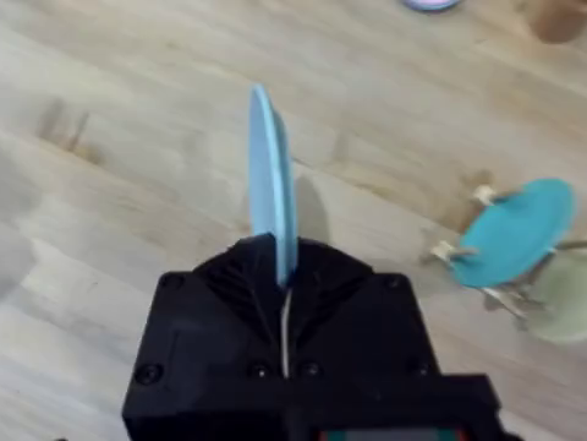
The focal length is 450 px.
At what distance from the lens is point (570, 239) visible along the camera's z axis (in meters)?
0.448

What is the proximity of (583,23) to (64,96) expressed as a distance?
521 mm

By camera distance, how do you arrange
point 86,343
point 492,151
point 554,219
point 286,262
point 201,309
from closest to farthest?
point 201,309, point 286,262, point 554,219, point 86,343, point 492,151

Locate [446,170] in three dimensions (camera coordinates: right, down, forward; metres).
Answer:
(0.153, -0.050, 0.453)

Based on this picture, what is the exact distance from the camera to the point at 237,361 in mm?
120

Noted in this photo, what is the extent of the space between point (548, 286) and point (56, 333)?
46.2cm

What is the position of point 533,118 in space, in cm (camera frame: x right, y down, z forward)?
(24.4, -10.4, 46.1)

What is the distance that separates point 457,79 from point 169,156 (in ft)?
1.004

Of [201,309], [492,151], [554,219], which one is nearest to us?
[201,309]

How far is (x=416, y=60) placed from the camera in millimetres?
465

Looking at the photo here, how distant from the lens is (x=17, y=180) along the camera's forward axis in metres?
0.445

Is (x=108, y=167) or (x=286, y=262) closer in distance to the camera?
(x=286, y=262)

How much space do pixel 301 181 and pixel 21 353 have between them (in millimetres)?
319

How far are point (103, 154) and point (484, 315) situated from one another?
1.346 ft

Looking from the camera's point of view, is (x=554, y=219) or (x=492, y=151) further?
(x=492, y=151)

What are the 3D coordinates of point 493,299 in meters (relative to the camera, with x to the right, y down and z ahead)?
(0.193, 0.076, 0.440)

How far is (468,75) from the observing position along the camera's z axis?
0.464 meters

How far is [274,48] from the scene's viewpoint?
0.465 metres

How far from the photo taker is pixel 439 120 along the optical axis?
0.459 metres

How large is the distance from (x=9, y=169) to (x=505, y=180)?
0.502 meters

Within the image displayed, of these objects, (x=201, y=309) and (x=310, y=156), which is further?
(x=310, y=156)

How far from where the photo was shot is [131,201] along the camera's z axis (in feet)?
1.459

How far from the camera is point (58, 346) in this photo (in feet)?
1.401
